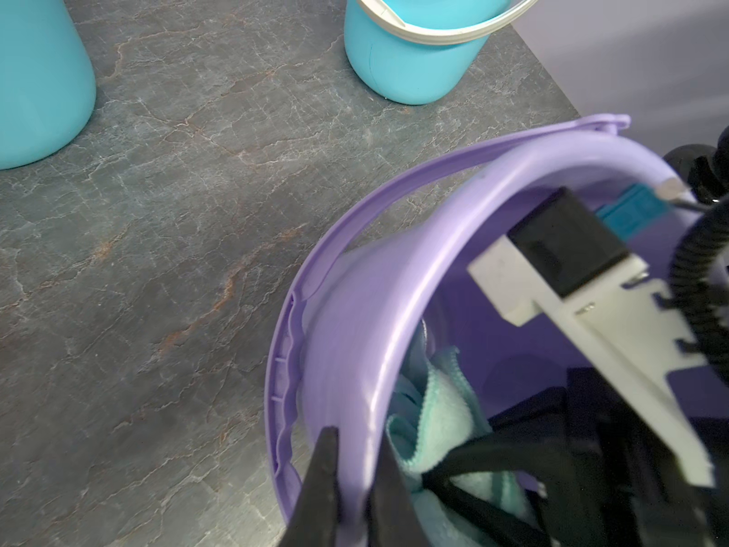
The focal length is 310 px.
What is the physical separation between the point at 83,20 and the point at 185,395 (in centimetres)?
41.0

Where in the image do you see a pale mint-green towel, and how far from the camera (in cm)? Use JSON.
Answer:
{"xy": [438, 416], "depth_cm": 13.7}

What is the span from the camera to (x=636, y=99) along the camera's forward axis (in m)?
0.51

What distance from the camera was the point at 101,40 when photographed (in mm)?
323

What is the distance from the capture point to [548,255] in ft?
0.34

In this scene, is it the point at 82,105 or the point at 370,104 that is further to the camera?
the point at 370,104

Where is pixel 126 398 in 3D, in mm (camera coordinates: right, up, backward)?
(-189, -93, -232)

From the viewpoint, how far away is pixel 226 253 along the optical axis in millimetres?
290

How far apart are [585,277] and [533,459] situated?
65mm

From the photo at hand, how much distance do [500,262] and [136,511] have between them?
0.29 m

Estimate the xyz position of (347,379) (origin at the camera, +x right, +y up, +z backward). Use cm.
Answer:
(-0.4, -2.5, -7.7)

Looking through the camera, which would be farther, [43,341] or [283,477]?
[43,341]

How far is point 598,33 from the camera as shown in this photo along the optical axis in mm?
511

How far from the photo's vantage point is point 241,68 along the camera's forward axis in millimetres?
365

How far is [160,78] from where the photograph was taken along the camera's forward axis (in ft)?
1.08

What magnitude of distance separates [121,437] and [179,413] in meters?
0.04

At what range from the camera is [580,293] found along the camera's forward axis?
0.10 m

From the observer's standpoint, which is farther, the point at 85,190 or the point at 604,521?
the point at 85,190
